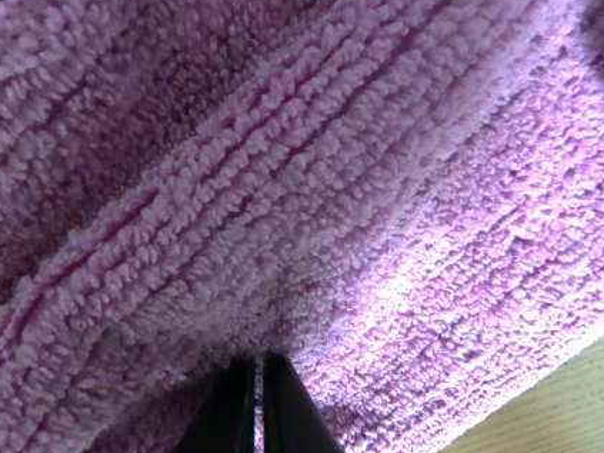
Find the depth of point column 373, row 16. The estimated depth of point column 373, row 16 from the camera is 6.6 cm.
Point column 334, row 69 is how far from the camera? Point column 334, row 69 is at a depth of 6.5 cm.
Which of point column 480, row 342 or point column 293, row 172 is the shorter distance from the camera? Comparing point column 480, row 342 and point column 293, row 172, the smaller distance from the camera belongs to point column 293, row 172.
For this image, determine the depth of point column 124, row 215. From the lens, point column 124, row 215 is about 6.2 cm away.
